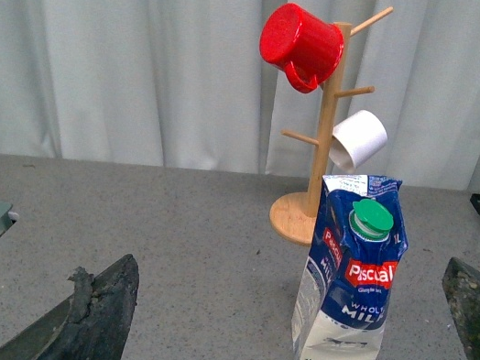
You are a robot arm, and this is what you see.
- the green cap how wide
(Unit: m) Use a full sentence.
- Side to side, the width of the green cap is about 0.030m.
- Can you estimate how wide the red mug actually is in m? Use a full sentence.
- The red mug is approximately 0.094m in width.
- checking depth order, the red mug or the cup located at (x=359, y=136) nearer the camera? Use a full sentence.
- From the camera's viewpoint, the closer of the red mug and the cup located at (x=359, y=136) is the red mug.
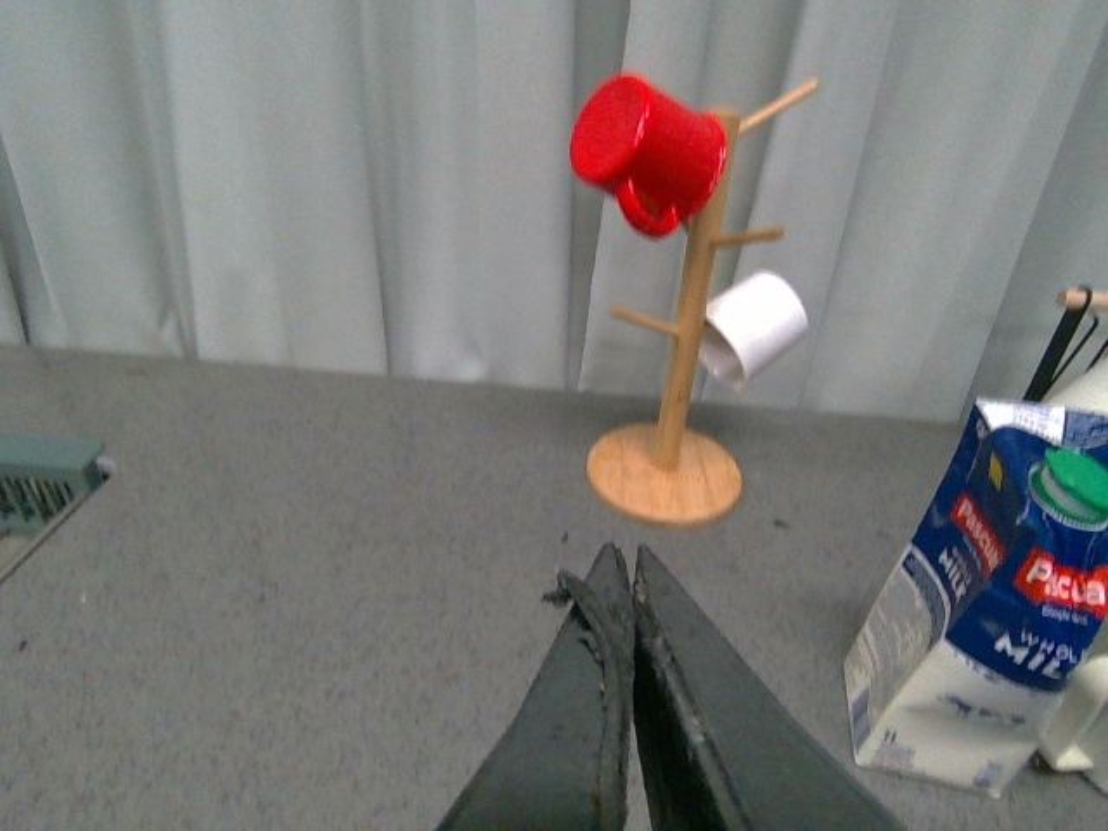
- checking depth order, the cup located at (x=752, y=324) or the red mug nearer the camera? Use a full sentence.
- From the camera's viewpoint, the closer of the cup located at (x=752, y=324) and the red mug is the red mug.
